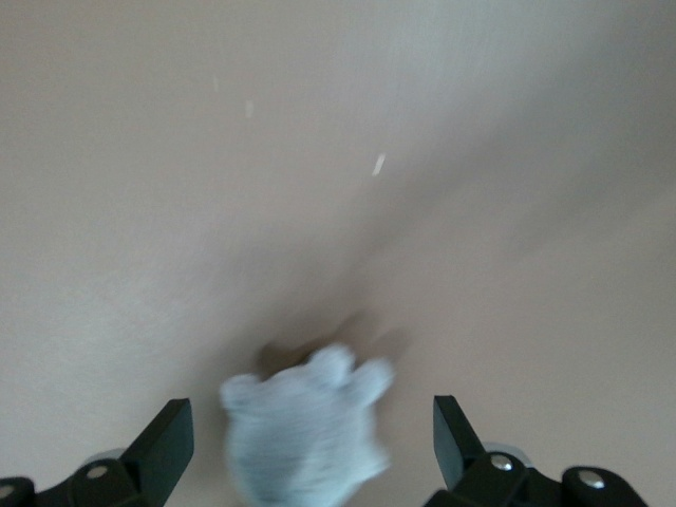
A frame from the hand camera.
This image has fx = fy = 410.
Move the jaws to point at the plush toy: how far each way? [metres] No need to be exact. left: 0.01 and down: 0.06
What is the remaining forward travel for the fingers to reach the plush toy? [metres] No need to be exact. 0.06
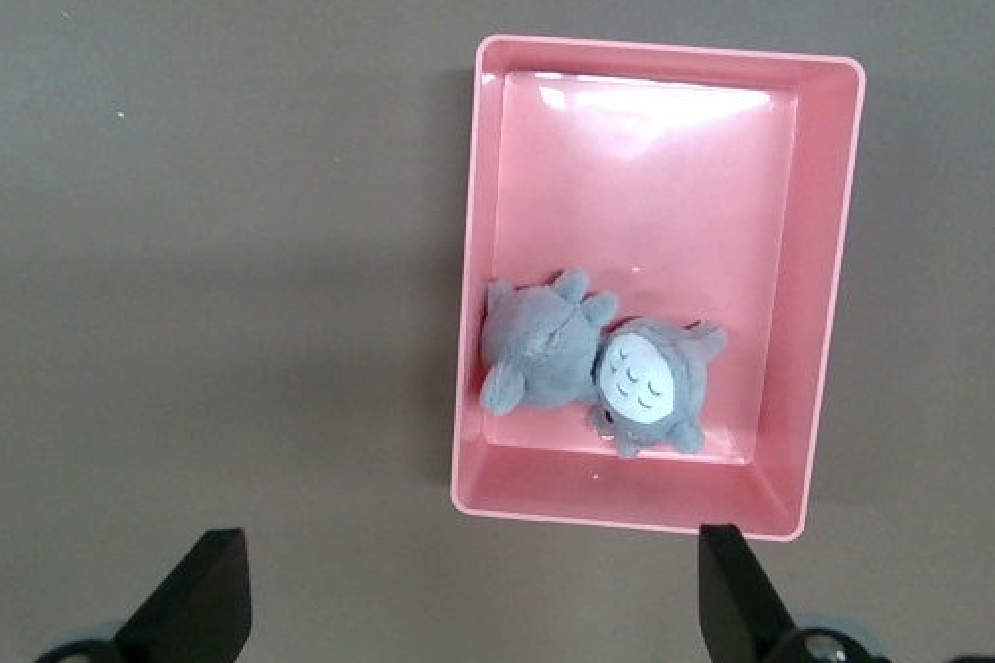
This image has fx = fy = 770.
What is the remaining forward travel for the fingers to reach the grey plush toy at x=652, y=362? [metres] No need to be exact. 0.37
